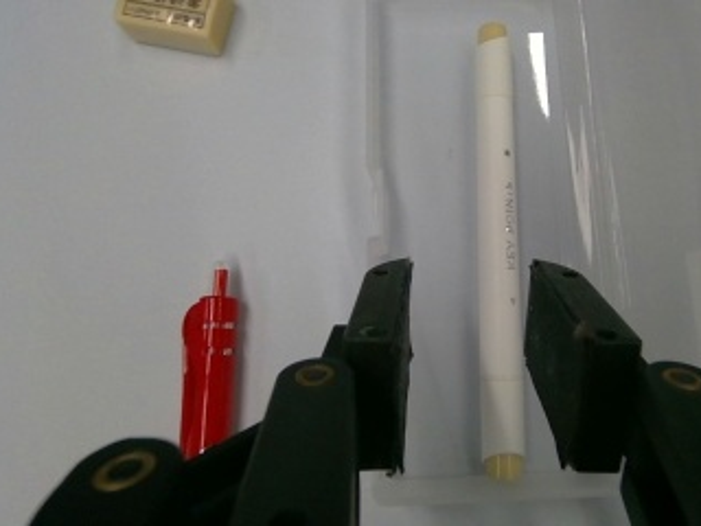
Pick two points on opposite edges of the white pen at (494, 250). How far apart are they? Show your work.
True size ≈ 1.2 cm
Edges: (479, 251), (518, 250)
Size in the image = sqrt((518 - 479)^2 + (251 - 250)^2) = 39 px
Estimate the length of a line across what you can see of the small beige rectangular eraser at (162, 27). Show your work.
True size ≈ 3.4 cm
Edges: (123, 27), (228, 27)
Size in the image = 228 - 123 = 105 px
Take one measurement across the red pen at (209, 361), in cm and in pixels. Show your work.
True size ≈ 1.4 cm
Edges: (185, 360), (233, 362)
Size in the image = sqrt((233 - 185)^2 + (362 - 360)^2) = 48 px
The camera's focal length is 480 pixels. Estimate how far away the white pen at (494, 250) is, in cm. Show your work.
Distance from the camera = focal length * true size / size in the image = 480 * 1.2 / 39 = 14.8 cm
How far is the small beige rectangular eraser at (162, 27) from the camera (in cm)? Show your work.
Distance from the camera = focal length * true size / size in the image = 480 * 3.4 / 105 = 15.5 cm
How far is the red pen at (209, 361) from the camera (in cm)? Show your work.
Distance from the camera = focal length * true size / size in the image = 480 * 1.4 / 48 = 14.0 cm
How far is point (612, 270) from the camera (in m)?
0.16
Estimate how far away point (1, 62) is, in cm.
16.7
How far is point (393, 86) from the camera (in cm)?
16.8
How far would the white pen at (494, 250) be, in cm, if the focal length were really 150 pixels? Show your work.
Distance from the camera = focal length * true size / size in the image = 150 * 1.2 / 39 = 4.6 cm
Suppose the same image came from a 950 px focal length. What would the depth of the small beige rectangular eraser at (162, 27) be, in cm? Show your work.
Distance from the camera = focal length * true size / size in the image = 950 * 3.4 / 105 = 30.8 cm
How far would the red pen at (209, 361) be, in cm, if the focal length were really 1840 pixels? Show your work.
Distance from the camera = focal length * true size / size in the image = 1840 * 1.4 / 48 = 53.7 cm
